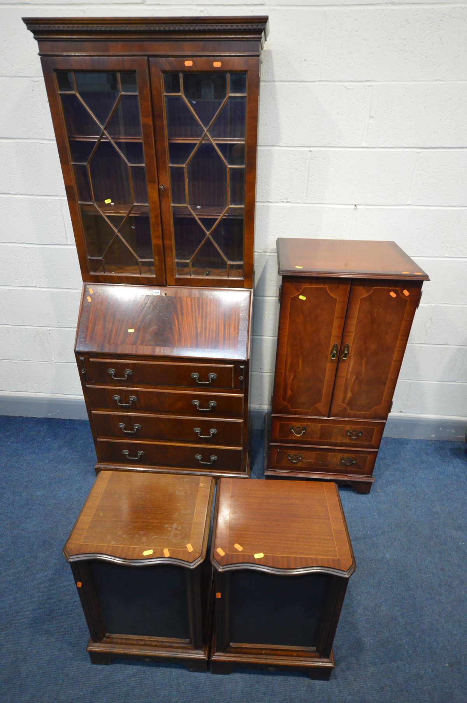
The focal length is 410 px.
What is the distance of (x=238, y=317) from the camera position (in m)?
1.96

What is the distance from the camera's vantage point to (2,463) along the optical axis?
8.12 feet

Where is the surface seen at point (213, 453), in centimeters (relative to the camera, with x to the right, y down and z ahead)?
(-10, 54, 221)

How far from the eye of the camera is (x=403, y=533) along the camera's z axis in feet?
6.89

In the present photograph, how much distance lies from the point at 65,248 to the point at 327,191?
57.2 inches

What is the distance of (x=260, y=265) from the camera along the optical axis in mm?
2277

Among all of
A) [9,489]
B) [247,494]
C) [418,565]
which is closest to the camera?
[247,494]

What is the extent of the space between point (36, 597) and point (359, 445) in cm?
167

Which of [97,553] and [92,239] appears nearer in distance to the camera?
[97,553]

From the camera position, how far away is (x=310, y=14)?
1762 mm

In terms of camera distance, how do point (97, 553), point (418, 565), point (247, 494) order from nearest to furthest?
point (97, 553) < point (247, 494) < point (418, 565)

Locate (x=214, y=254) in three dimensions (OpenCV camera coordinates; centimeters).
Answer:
(-9, -46, 195)

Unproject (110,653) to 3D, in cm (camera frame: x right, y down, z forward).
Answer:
(-46, 113, 155)

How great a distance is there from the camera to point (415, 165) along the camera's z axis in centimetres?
200

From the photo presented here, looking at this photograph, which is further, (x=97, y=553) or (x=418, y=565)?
(x=418, y=565)

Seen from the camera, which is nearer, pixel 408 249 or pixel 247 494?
pixel 247 494

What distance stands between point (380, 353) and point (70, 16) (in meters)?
1.95

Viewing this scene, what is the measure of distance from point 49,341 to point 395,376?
205 centimetres

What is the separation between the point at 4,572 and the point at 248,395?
1385mm

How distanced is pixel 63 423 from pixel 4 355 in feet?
1.93

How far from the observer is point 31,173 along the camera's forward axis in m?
2.14

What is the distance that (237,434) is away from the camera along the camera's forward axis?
2139 mm

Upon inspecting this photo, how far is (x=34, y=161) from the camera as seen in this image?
6.94 ft
